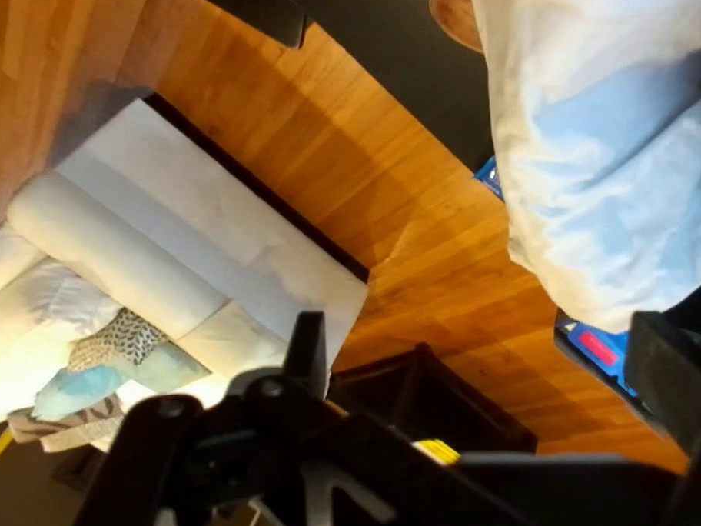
**Camera distance of the towel at pixel (616,166)?**
Maybe 0.31 m.

**Would the point at (29,62) be farther from the viewpoint than the point at (107,138)?**
Yes.

**How long would a straight line from the towel at pixel (616,166) to the point at (302,300) be?**
About 1.70 m apart.

**How far away does the point at (15,21) sit from the point where this was shot?**
Its depth is about 1.96 m.

**depth check: the point at (302,300) vs the point at (74,225), which is farther**
The point at (302,300) sits farther back.

**For this photo, is the point at (23,267) or the point at (4,54) closer to the camera?**
The point at (23,267) is in front.

**Next, the distance between the point at (74,225) and the point at (15,21).**
~0.88 m

**How far apart are the point at (29,62) and the point at (23,267) in real space, point to point?**
Around 0.90 m.

